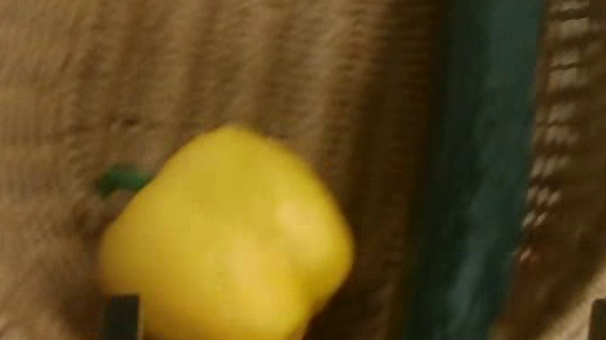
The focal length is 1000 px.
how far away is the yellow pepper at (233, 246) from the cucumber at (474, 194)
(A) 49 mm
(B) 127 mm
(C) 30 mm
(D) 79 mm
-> (D)
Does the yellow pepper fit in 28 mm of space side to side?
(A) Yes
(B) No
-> (B)
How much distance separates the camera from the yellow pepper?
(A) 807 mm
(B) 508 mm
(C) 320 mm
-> (C)
